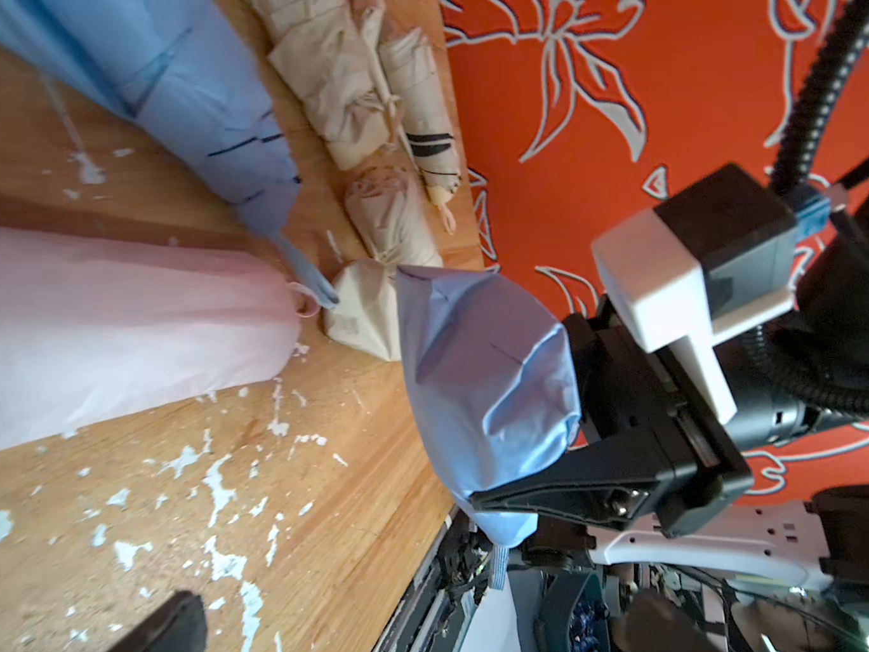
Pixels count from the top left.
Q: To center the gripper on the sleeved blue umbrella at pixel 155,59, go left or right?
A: left
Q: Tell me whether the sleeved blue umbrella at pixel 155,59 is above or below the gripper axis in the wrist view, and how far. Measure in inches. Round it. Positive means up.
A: 5
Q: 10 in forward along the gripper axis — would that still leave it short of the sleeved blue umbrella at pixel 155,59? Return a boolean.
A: false
